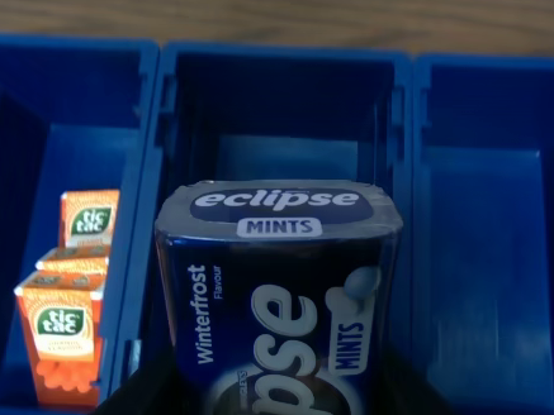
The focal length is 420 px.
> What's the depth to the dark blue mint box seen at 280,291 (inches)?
Around 2.5 inches
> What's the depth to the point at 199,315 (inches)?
Around 2.6 inches
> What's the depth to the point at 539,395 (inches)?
Around 7.9 inches
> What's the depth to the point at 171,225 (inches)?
Around 2.6 inches
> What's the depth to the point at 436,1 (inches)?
Around 10.2 inches
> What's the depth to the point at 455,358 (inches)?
Around 8.2 inches
